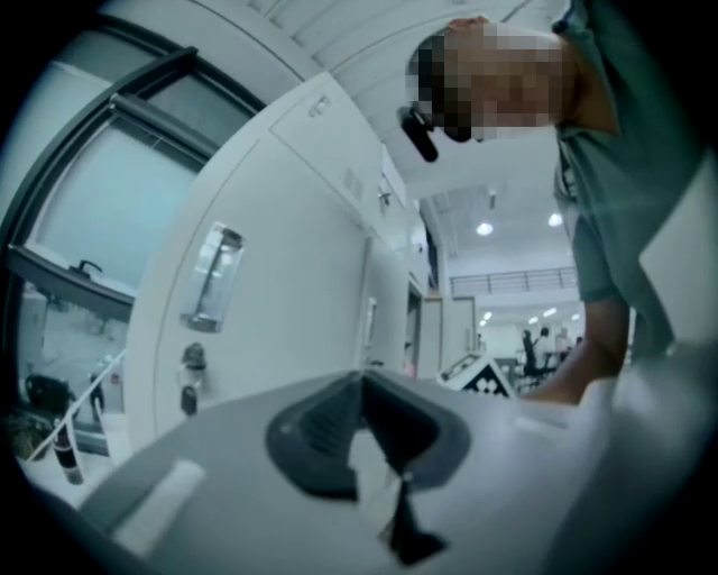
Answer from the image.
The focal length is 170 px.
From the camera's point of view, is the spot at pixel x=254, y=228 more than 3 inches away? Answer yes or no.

Yes

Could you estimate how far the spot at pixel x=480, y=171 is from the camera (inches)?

45.2 inches

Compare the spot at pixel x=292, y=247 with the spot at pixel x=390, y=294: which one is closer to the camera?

The spot at pixel x=292, y=247

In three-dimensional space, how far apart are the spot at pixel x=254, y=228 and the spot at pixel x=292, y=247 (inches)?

2.2 inches

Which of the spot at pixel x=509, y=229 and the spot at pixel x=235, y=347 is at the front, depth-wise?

The spot at pixel x=235, y=347

